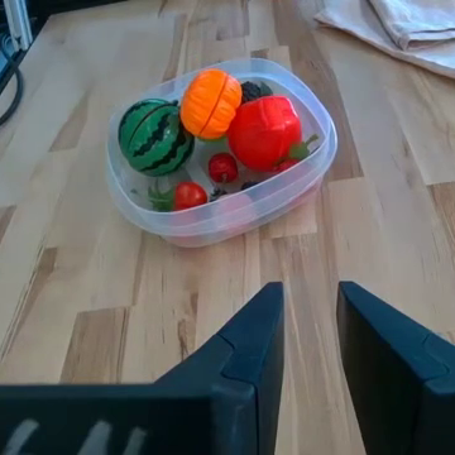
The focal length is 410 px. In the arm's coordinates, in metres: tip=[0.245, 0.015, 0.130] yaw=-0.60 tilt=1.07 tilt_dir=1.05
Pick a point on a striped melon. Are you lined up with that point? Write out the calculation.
Striped melon: pixel (156, 139)
Going straight down, the gripper lands at: (337, 434)
Gap right in the image ≈ -0.112 m
Gap up in the image ≈ 0.189 m
Image right, in the arm's axes = (cos(yaw), sin(yaw)) = (cos(-0.60), sin(-0.60)) = (0.825, -0.565)
Image up, in the arm's axes = (-sin(yaw), cos(yaw)) = (0.565, 0.825)
Move = gap right × image right + gap up × image up = -0.112 × (0.825, -0.565) + 0.189 × (0.565, 0.825) = (0.014, 0.219) m
New position = tip + move = (0.245, 0.015) + (0.014, 0.219) = (0.259, 0.234) m
Distance to move = √(0.014² + 0.219²) = 0.219 m
Lined up (within 0.02 m)? 0.219 ≥ 0.02, so no
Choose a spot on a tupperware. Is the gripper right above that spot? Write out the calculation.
Tupperware: pixel (197, 226)
Going straight down, the gripper lands at: (337, 434)
Gap right in the image ≈ -0.077 m
Gap up in the image ≈ 0.118 m
Image right, in the arm's axes = (cos(yaw), sin(yaw)) = (cos(-0.60), sin(-0.60)) = (0.825, -0.565)
Image up, in the arm's axes = (-sin(yaw), cos(yaw)) = (0.565, 0.825)
Move = gap right × image right + gap up × image up = -0.077 × (0.825, -0.565) + 0.118 × (0.565, 0.825) = (0.003, 0.141) m
New position = tip + move = (0.245, 0.015) + (0.003, 0.141) = (0.248, 0.156) m
Distance to move = √(0.003² + 0.141²) = 0.141 m
Lined up (within 0.02 m)? 0.141 ≥ 0.02, so no
